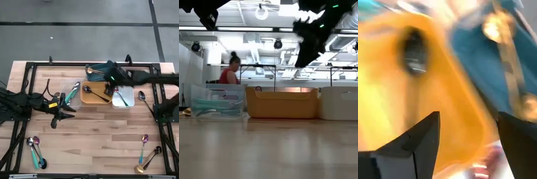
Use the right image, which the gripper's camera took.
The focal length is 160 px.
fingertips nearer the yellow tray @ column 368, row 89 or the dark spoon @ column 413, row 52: the dark spoon
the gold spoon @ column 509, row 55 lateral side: right
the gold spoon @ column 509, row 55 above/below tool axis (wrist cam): up 11 millimetres
